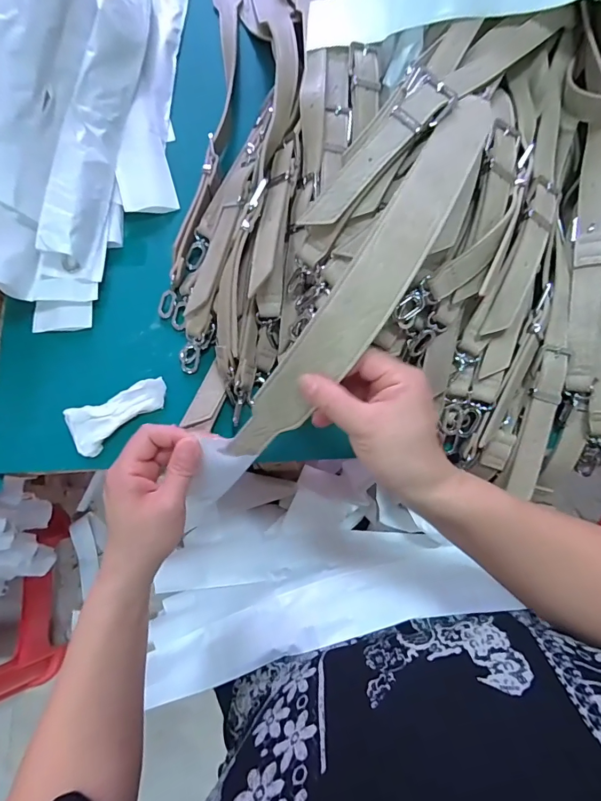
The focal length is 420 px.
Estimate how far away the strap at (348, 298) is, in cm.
30.4
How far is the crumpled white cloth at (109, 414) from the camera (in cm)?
39.6
